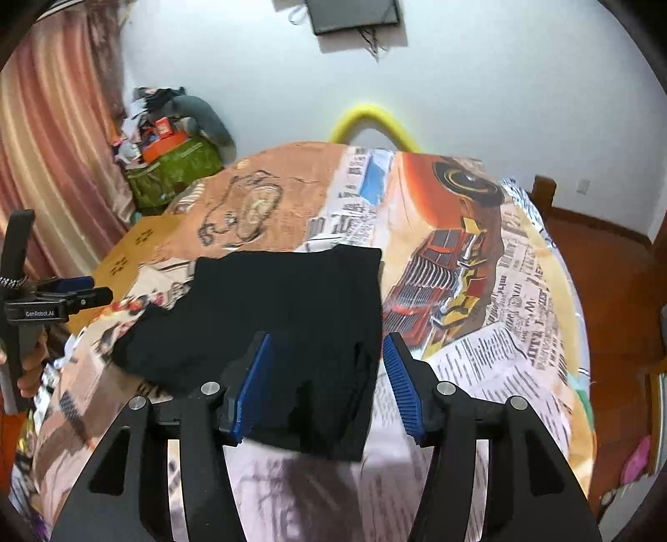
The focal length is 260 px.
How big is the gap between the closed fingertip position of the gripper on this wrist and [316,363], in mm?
89

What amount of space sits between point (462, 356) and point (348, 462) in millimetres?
127

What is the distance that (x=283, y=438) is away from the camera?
17.0 centimetres

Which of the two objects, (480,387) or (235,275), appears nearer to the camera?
(480,387)

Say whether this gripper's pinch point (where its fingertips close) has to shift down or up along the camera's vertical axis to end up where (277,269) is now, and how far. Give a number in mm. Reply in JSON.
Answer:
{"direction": "up", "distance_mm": 46}

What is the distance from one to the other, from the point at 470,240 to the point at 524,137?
1.082 metres

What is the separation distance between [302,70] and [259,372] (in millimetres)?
1370

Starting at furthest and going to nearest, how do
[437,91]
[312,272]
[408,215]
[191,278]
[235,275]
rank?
[437,91] → [191,278] → [408,215] → [235,275] → [312,272]

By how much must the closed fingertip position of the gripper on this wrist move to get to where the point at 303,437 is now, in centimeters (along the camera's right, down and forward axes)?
(-1.9, 8.5, 3.9)

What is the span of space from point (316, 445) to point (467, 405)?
0.459ft

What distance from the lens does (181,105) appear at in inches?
40.84

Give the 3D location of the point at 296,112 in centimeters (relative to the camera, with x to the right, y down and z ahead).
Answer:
(-16.2, -87.3, 115.9)

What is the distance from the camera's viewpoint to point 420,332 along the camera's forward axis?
21.7cm

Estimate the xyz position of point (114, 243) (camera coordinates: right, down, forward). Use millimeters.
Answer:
(-1358, -216, 1225)

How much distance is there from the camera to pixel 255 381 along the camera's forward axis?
0.086 metres

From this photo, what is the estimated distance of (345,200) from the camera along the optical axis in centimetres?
44.6

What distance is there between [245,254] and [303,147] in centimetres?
42.0

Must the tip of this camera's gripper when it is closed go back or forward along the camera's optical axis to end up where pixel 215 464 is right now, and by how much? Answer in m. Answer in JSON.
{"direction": "back", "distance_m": 0.083}

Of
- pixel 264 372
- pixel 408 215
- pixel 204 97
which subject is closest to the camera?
pixel 264 372

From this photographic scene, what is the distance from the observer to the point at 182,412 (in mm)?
61

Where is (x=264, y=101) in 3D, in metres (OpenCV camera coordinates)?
(-0.342, -0.962, 1.145)

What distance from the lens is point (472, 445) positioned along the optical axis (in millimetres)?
49

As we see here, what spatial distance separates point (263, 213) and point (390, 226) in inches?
10.49

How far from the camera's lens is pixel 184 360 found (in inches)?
9.17

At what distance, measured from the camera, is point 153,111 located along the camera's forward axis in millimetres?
1029

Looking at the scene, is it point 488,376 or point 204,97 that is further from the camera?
point 204,97

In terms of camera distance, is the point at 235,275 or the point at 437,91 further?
the point at 437,91
